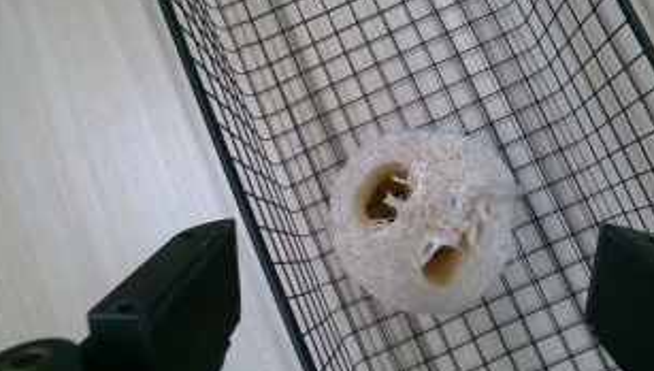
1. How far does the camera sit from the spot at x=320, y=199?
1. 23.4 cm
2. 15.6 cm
1
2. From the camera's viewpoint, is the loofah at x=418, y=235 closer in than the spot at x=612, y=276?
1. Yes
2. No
2
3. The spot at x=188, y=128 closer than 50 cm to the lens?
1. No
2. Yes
2
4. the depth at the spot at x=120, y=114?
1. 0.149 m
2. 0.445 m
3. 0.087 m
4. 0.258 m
4
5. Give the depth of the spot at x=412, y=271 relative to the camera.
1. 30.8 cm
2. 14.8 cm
2
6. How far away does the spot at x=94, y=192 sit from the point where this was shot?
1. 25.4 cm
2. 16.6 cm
1
